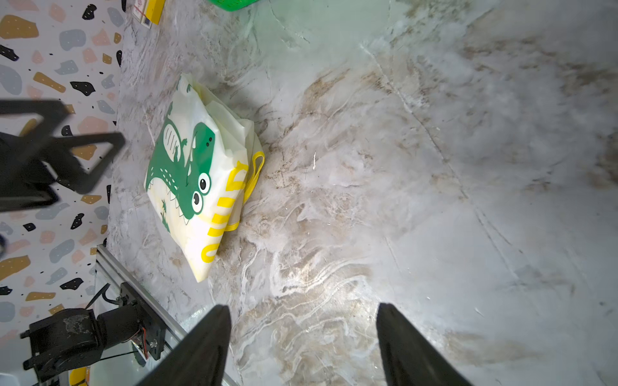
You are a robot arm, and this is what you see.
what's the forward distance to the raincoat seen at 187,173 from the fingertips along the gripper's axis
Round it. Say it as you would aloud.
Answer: Nineteen centimetres
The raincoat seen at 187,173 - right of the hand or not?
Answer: Nope
